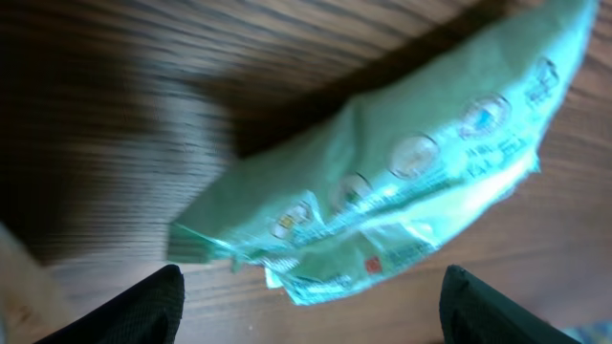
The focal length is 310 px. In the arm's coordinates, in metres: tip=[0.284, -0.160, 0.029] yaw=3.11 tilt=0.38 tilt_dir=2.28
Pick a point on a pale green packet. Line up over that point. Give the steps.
Pale green packet: pixel (332, 210)
Spot straight below the gripper: (299, 268)
Gap right in the picture ≈ 0.008 m
Gap up in the picture ≈ 0.026 m
Picture right, in the arm's axes = (cos(yaw), sin(yaw)) = (cos(3.11), sin(3.11)) = (-1.000, 0.032)
Picture up, in the arm's axes = (-sin(yaw), cos(yaw)) = (-0.032, -1.000)
Move = gap right × picture right + gap up × picture up = 0.008 × (-1.000, 0.032) + 0.026 × (-0.032, -1.000) = (-0.009, -0.026) m
Target = tip + move = (0.284, -0.160) + (-0.009, -0.026) = (0.275, -0.186) m
Length of the move = √((-0.009)² + (-0.026)²) = 0.028 m
Lined up already (within 0.02 m)? 0.028 ≥ 0.02, so no
